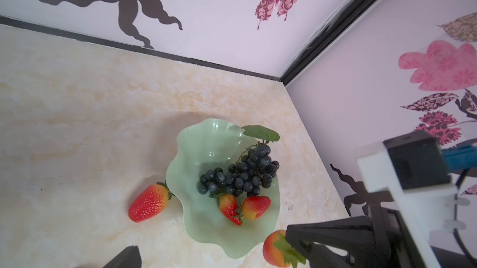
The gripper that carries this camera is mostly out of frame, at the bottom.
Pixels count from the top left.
- Please say whether the strawberry at (x=256, y=204) lies to the right of the robot's hand. Yes or no?
- Yes.
- Along the approach vector, what's the offset from the TCP to the strawberry at (x=256, y=204)?
- Approximately 19.0cm.
- Align with the mint-green fruit bowl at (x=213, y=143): left or right?
- Left.
- Along the approach direction, how far is the mint-green fruit bowl past the fingertips?
- Approximately 27.6cm.
